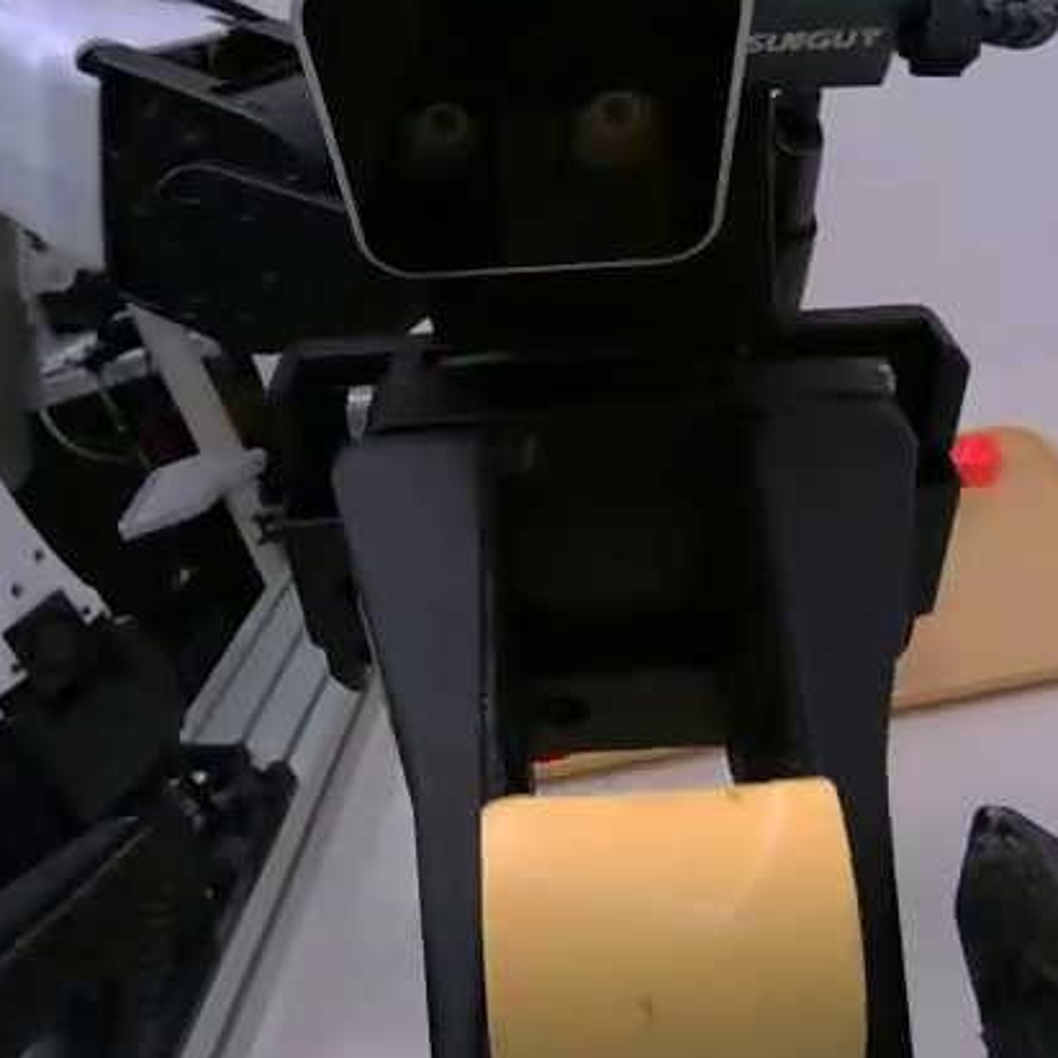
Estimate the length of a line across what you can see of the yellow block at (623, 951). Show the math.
Physical size ≈ 3.2 cm
Opposite edges: (487, 958), (859, 939)
Apparent size = √((859 − 487)² + (958 − 939)²) = 372 px
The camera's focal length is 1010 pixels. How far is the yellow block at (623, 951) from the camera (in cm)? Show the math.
Depth = focal length × physical size ÷ apparent size = 1010 × 3.2 ÷ 372 = 8.7 cm
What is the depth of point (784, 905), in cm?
8.6
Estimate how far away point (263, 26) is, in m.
0.262
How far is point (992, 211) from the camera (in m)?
0.770
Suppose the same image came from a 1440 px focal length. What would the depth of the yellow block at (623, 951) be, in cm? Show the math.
Depth = focal length × physical size ÷ apparent size = 1440 × 3.2 ÷ 372 = 12.4 cm
